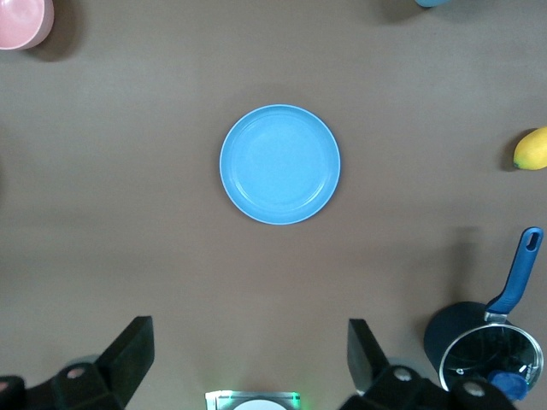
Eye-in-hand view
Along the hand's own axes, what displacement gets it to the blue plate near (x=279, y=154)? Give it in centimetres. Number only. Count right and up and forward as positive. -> (2.2, 10.1, 40.3)
